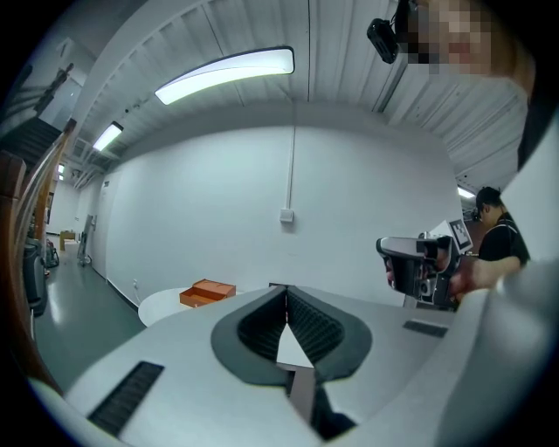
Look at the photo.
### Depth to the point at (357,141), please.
38.3 inches.

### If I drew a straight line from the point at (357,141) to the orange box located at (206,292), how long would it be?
64.4 inches.

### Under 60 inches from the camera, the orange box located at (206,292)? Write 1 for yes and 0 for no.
1

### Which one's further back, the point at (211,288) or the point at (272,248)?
The point at (272,248).

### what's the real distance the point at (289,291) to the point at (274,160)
42.5 inches.

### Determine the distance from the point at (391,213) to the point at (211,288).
54.5 inches.

